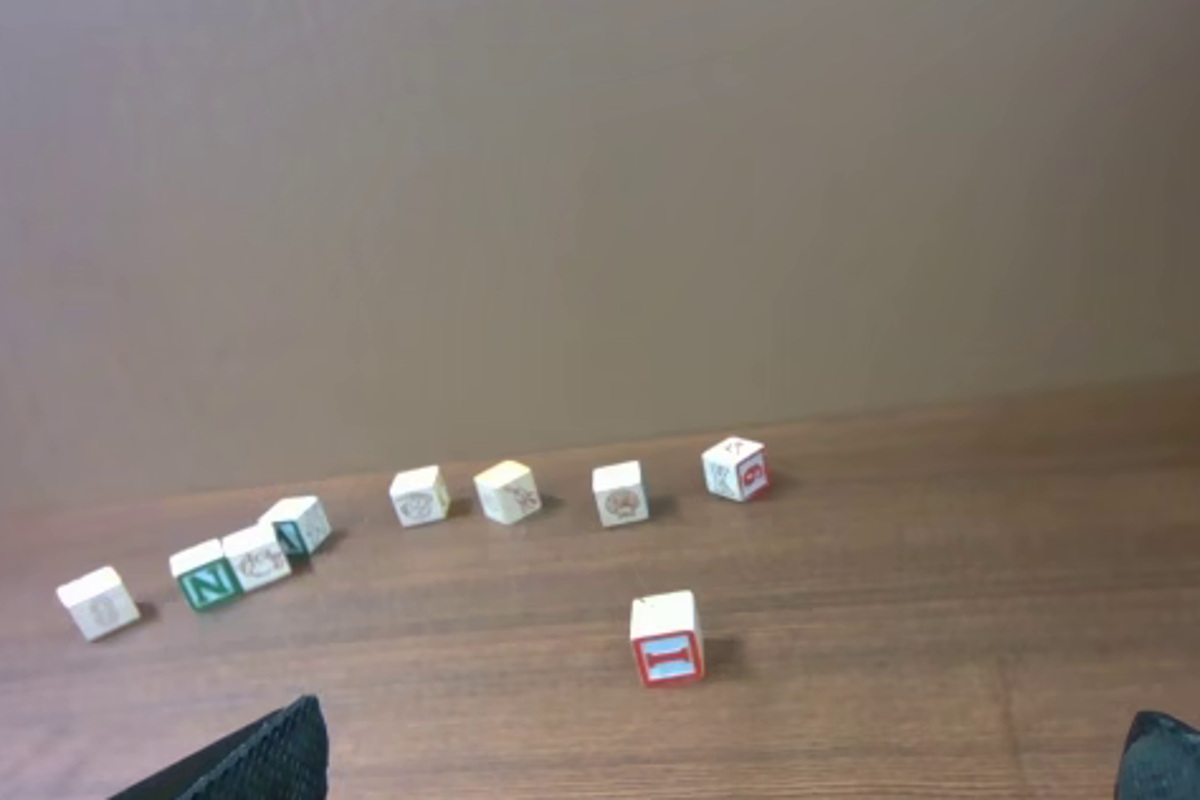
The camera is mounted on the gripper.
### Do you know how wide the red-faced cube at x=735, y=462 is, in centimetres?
4 centimeters

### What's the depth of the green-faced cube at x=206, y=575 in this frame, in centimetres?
51 centimeters

